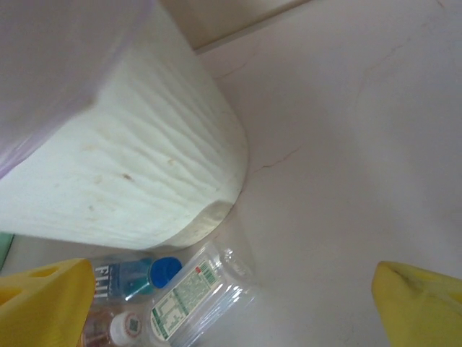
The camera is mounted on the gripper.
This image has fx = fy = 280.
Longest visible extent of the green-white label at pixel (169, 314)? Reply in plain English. 76 millimetres or so.
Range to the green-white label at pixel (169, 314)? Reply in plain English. About 245 millimetres.
